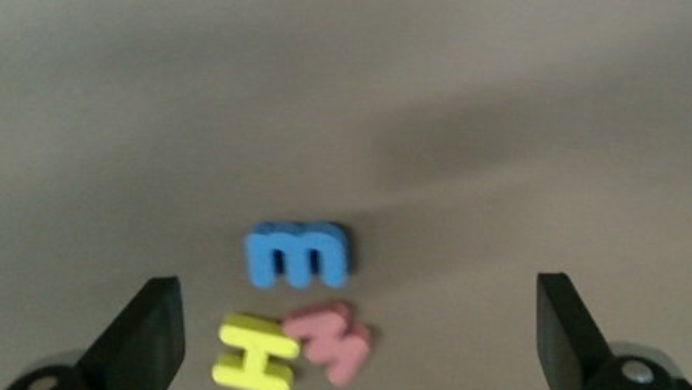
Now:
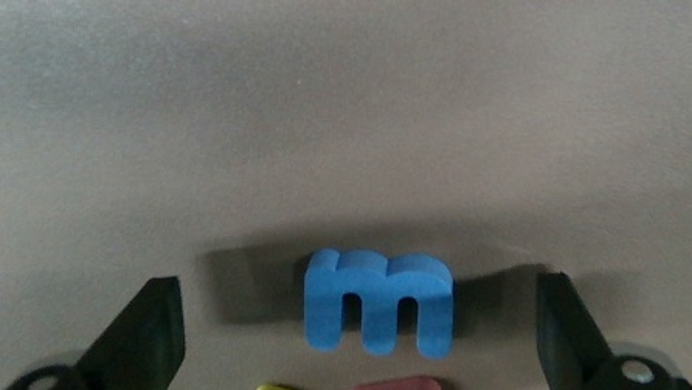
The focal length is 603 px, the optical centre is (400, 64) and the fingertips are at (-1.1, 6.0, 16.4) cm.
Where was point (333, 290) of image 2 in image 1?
[265, 248]
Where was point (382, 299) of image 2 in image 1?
[297, 252]
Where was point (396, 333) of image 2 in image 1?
[310, 274]
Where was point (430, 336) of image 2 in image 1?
[333, 274]
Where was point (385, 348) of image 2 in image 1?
[305, 284]
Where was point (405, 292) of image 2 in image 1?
[312, 247]
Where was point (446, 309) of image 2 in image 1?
[341, 256]
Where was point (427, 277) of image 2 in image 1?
[326, 237]
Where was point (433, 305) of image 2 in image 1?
[332, 253]
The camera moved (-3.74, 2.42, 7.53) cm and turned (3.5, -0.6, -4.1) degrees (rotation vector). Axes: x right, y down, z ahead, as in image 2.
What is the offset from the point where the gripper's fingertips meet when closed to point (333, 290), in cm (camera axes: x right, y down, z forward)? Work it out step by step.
Match in image 1: (265, 248)
Lens distortion: small
With the camera's turn undone = (265, 248) rotated by (-3.5, 0.6, 4.1) degrees = (255, 278)
Parallax in x = 255 - 333 = -78 px
Pixels from centre = 255 - 400 = -145 px
Depth = (focal length * move right - pixels from centre * move ahead) / parallax = (603 * (-3.74) - (-145) * 7.53) / (-78) = (-2255.22 - (-1091.85)) / (-78) = -1163.37 / (-78) = 14.9 cm
Right of the camera = (x - centre x) * depth / focal length = (333 - 400) * 14.9 / 603 = -1.7 cm
Down from the camera = (y - centre y) * depth / focal length = (290 - 64) * 14.9 / 603 = 5.6 cm
Offset = (right, down, depth) - fingertips = (-1.7, 5.6, 14.9) - (-1.1, 6.0, 16.4) = (-0.6, -0.4, -1.5) cm
Between the fingers? yes
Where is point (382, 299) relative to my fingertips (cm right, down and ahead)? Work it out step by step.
Match in image 1: (297, 252)
Lens distortion: small
With the camera's turn undone = (297, 252) rotated by (-3.5, 0.6, 4.1) degrees = (287, 285)
Parallax in x = 287 - 382 = -95 px
Pixels from centre = 287 - 400 = -113 px
Depth = (focal length * move right - pixels from centre * move ahead) / parallax = (603 * (-3.74) - (-113) * 7.53) / (-95) = (-2255.22 - (-850.89)) / (-95) = -1404.33 / (-95) = 14.8 cm
Right of the camera = (x - centre x) * depth / focal length = (382 - 400) * 14.8 / 603 = -0.4 cm
Down from the camera = (y - centre y) * depth / focal length = (299 - 64) * 14.8 / 603 = 5.8 cm
Offset = (right, down, depth) - fingertips = (-0.4, 5.8, 14.8) - (-1.1, 6.0, 16.4) = (0.7, -0.2, -1.6) cm
Between the fingers? yes
